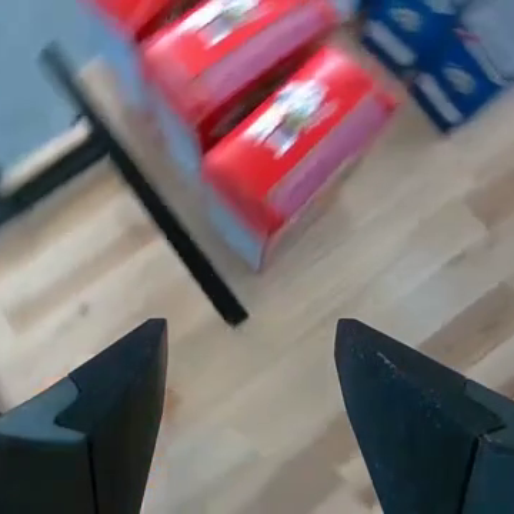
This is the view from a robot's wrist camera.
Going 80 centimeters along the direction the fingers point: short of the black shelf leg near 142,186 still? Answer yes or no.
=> no
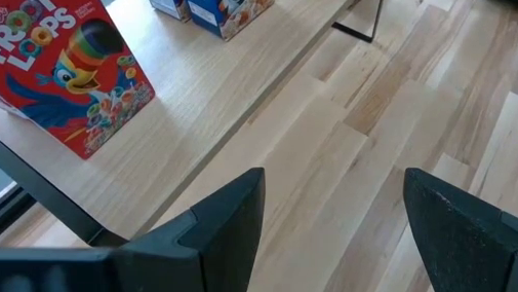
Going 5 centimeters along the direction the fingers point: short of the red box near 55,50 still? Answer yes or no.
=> yes
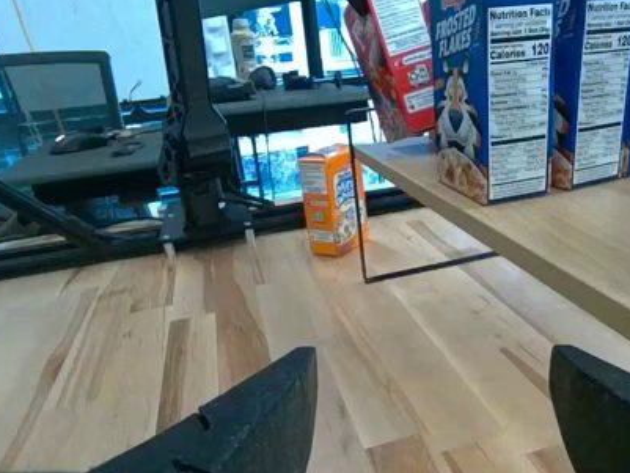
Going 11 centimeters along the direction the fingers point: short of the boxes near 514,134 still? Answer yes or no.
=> yes
